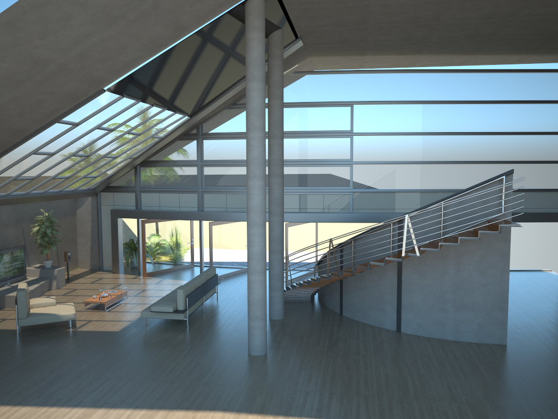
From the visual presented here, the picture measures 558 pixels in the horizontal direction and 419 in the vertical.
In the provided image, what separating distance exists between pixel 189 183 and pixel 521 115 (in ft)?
35.6

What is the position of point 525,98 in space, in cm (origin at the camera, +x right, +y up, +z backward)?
(770, 346, -1510)

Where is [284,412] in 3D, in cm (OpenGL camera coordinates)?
(9, -306, -728)

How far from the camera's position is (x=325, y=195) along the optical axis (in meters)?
15.4

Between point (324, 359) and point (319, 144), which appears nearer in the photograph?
point (324, 359)

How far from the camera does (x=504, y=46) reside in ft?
45.2

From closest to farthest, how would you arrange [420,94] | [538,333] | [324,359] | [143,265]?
[324,359]
[538,333]
[420,94]
[143,265]

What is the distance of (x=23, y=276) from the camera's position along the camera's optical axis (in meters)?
14.5

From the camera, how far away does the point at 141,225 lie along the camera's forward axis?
16.3 meters

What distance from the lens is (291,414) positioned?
23.7 ft

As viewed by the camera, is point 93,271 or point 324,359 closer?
point 324,359

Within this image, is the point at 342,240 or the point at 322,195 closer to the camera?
the point at 322,195

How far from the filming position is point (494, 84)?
15.1m

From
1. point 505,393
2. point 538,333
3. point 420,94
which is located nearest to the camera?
point 505,393

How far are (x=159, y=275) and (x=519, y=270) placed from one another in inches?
504

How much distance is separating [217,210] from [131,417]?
943 cm

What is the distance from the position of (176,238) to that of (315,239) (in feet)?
16.5

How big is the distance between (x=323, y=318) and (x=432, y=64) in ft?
31.2

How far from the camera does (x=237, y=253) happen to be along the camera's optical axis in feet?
55.5

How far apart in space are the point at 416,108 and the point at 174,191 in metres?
8.32

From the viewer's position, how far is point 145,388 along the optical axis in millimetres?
8122

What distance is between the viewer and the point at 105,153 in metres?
13.6

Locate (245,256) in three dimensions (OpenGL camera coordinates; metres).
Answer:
(-1.20, -1.67, -17.30)
